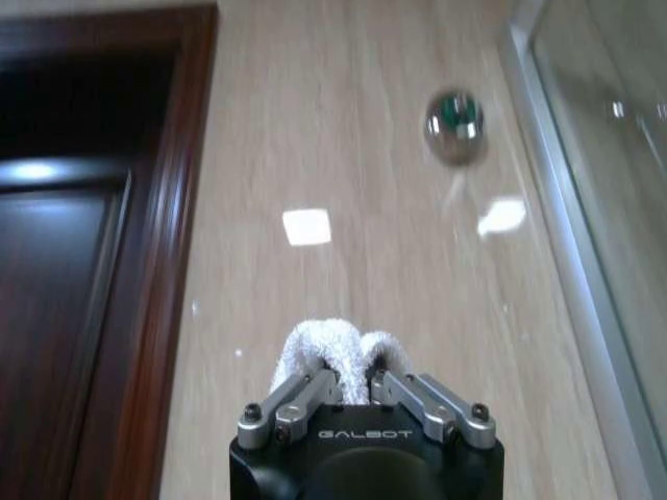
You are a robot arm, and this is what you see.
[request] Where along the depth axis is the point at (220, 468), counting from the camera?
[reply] 33.0 cm
